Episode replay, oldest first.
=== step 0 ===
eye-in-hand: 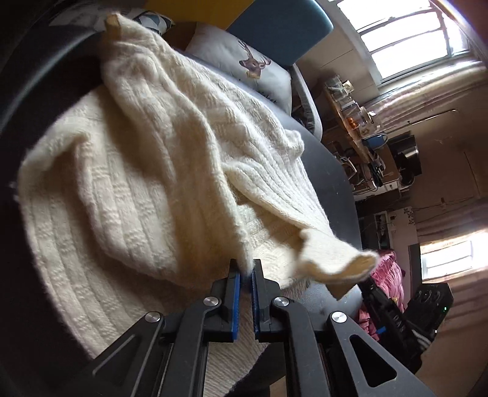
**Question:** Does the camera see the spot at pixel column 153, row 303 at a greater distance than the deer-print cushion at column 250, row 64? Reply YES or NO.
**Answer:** NO.

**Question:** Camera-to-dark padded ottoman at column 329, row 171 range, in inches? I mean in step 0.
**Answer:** 20.0

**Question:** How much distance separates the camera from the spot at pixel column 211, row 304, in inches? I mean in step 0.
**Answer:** 2.8

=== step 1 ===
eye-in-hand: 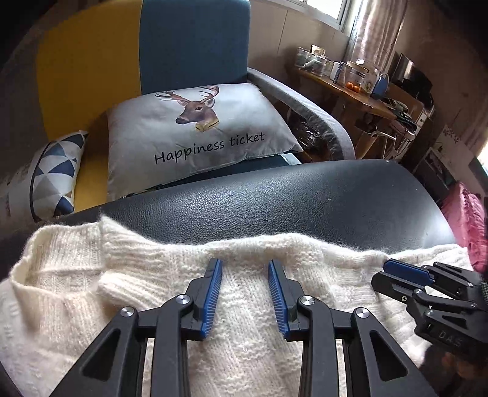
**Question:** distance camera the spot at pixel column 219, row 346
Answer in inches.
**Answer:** 3.4

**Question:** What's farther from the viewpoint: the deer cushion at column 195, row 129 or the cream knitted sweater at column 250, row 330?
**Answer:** deer cushion

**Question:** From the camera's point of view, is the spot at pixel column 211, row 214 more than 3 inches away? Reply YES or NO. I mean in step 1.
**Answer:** YES.

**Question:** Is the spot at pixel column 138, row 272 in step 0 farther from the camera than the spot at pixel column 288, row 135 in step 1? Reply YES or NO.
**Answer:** NO.

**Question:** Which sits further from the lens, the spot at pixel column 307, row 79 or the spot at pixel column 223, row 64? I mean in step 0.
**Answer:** spot at pixel column 307, row 79

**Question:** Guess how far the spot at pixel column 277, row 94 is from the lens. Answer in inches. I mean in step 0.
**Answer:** 25.3

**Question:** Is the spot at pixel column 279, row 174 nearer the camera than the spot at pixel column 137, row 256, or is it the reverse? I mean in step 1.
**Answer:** spot at pixel column 137, row 256

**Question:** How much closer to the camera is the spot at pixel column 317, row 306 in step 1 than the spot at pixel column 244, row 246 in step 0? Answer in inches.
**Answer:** 1.4

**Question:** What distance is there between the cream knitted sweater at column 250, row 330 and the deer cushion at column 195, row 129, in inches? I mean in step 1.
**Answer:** 16.3

